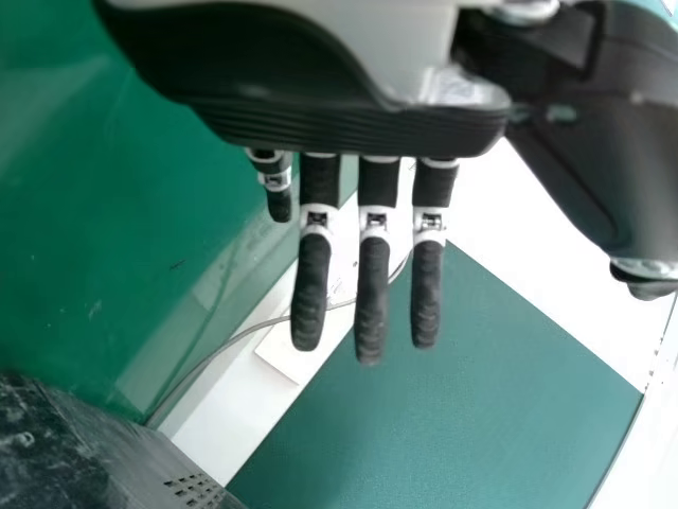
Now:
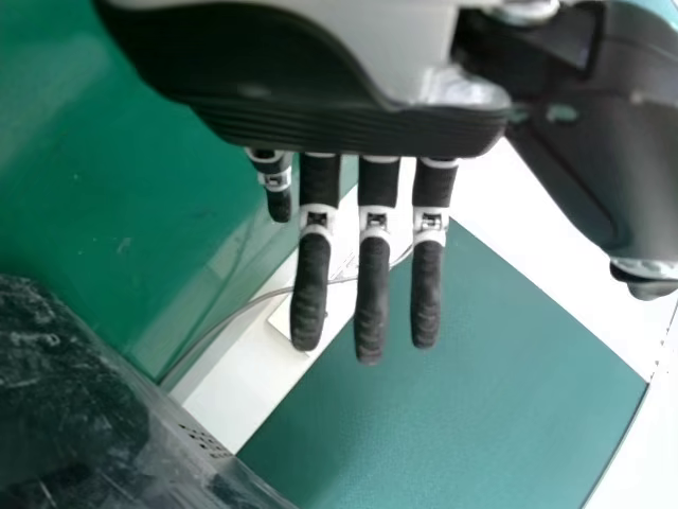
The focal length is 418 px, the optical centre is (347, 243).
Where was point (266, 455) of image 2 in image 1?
[260, 482]
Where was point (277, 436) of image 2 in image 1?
[270, 463]
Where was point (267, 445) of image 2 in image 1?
[261, 473]
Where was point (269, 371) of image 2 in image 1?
[259, 400]
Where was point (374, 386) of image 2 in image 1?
[366, 410]
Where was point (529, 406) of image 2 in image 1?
[524, 423]
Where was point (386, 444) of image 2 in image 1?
[379, 468]
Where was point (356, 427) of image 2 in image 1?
[349, 452]
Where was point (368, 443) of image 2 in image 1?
[361, 467]
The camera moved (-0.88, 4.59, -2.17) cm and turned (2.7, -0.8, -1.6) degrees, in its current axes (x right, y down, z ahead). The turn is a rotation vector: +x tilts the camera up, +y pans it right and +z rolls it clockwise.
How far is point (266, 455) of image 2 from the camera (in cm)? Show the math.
In image 1: (260, 482)
Lens distortion: too large to triangulate
Depth by eye ≈ 41.5 cm
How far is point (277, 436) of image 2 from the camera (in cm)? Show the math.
In image 1: (270, 463)
Lens distortion: too large to triangulate
Depth by eye ≈ 42.3 cm
